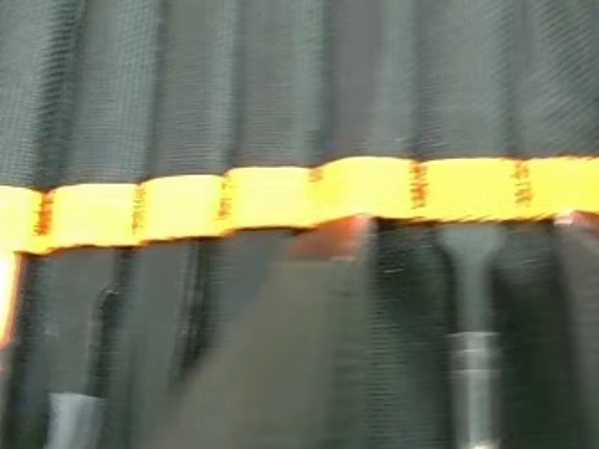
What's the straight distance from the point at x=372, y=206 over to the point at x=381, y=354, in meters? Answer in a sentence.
Going straight from the point at x=372, y=206 to the point at x=381, y=354 covers 0.021 m.

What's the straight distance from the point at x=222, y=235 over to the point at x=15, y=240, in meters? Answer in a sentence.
Going straight from the point at x=222, y=235 to the point at x=15, y=240 covers 0.032 m.

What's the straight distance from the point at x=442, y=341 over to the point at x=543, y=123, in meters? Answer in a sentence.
Going straight from the point at x=442, y=341 to the point at x=543, y=123 covers 0.038 m.

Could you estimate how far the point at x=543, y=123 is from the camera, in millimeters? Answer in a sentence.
The estimated depth of the point at x=543, y=123 from the camera is 108 mm.

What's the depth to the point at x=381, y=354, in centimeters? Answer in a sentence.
The point at x=381, y=354 is at a depth of 10.2 cm.

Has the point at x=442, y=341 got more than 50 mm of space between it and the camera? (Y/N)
Y

